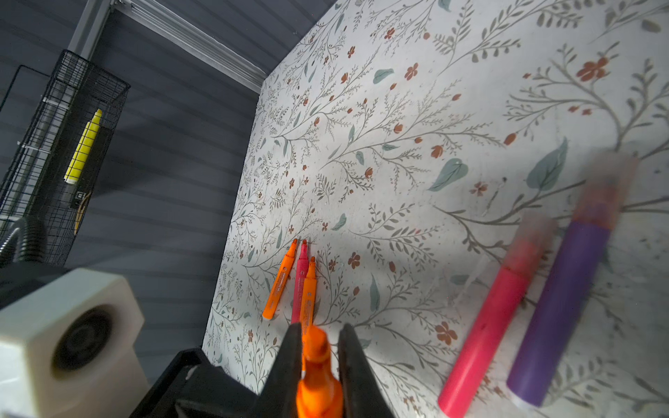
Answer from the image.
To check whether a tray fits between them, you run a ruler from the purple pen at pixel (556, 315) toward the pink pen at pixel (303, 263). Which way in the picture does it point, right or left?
left
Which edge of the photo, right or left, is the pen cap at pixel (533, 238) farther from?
left
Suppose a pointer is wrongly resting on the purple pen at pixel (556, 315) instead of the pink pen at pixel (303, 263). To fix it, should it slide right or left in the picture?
left
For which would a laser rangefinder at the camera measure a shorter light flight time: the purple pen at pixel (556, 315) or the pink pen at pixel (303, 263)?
the purple pen
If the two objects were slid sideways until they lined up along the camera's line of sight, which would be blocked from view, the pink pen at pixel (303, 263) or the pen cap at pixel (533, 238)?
the pink pen
